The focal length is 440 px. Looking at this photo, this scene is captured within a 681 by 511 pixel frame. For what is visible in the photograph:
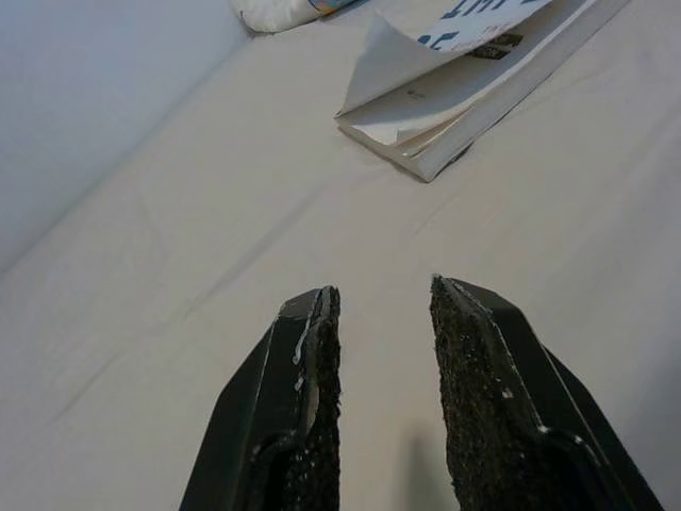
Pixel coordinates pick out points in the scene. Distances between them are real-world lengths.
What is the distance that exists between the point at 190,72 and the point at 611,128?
81.7 centimetres

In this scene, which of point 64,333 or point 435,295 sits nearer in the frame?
point 435,295

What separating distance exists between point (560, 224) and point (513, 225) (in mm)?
21

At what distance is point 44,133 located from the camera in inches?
30.77

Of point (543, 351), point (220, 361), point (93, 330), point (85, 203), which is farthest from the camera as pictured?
point (85, 203)

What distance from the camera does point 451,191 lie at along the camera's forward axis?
24.5 cm

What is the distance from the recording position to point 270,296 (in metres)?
0.268

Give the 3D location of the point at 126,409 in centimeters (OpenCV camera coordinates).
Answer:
(-13.7, 9.6, 27.4)

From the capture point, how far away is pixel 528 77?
26.2cm

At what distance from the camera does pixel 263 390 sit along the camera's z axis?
6.7 cm

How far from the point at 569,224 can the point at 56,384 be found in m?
0.383

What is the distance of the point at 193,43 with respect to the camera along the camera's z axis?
83.6cm

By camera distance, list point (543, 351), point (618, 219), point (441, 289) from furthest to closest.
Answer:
1. point (618, 219)
2. point (441, 289)
3. point (543, 351)

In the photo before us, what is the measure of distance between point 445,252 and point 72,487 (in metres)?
0.250

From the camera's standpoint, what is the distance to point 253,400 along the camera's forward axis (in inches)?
2.60

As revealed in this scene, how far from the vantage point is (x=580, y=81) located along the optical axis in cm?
25.0

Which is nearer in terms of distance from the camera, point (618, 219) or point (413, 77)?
point (618, 219)

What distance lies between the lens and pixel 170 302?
13.10 inches

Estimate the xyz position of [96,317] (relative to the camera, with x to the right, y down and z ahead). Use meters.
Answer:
(-0.226, 0.056, 0.398)

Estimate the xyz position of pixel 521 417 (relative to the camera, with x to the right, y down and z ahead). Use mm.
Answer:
(25, 23, 61)

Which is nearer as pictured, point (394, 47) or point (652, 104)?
point (652, 104)

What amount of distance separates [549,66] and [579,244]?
0.456 feet

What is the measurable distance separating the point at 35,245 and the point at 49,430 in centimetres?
61.3
